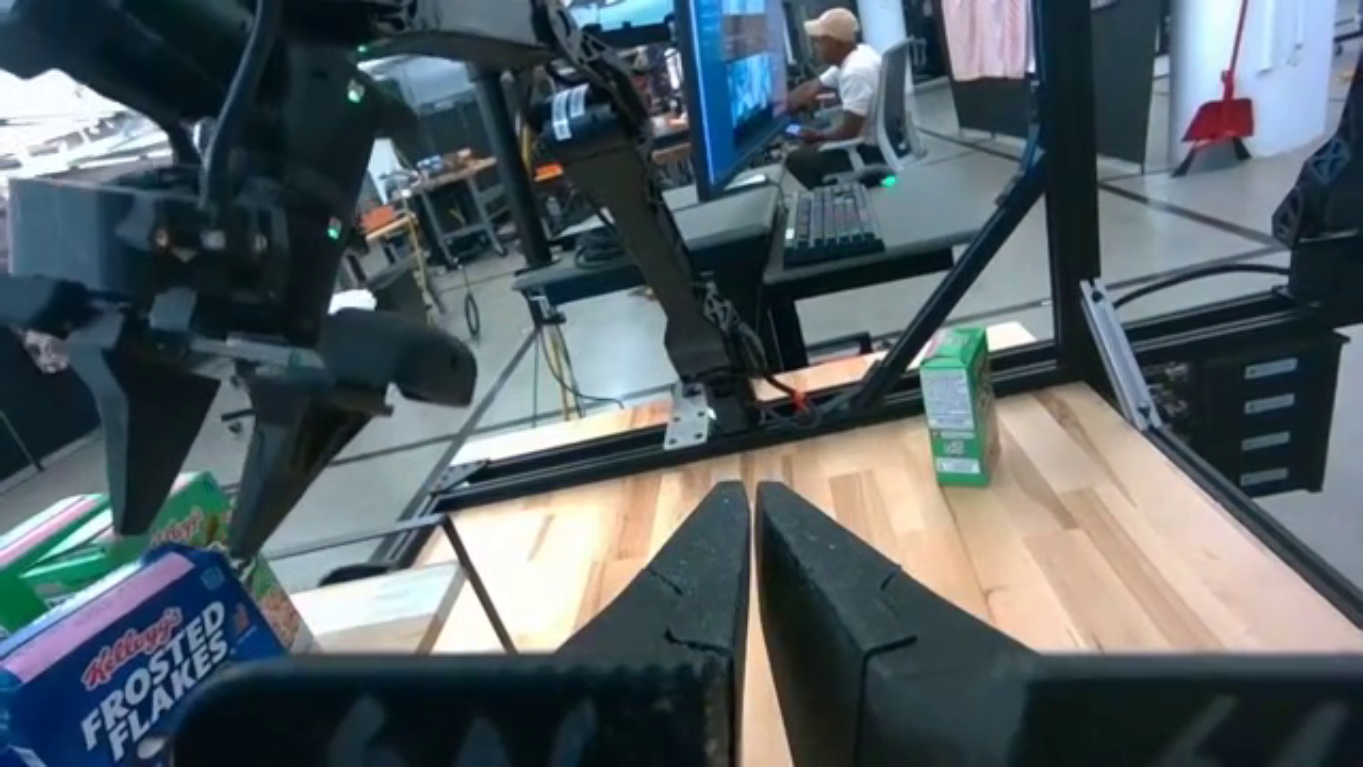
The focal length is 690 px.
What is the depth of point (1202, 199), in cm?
359.1
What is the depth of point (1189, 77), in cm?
378.0
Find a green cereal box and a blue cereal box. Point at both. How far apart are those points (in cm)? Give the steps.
Green cereal box: pixel (953, 373), depth ~ 55.8 cm
Blue cereal box: pixel (107, 661), depth ~ 23.4 cm
Gap in the image plane ~ 42.7 cm
Depth gap = 55.8 - 23.4 = 32.4 cm
Distance = sqrt(gap in the image plane**2 + depth gap**2) = sqrt(42.7**2 + 32.4**2) = 53.6 cm
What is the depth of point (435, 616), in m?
0.394
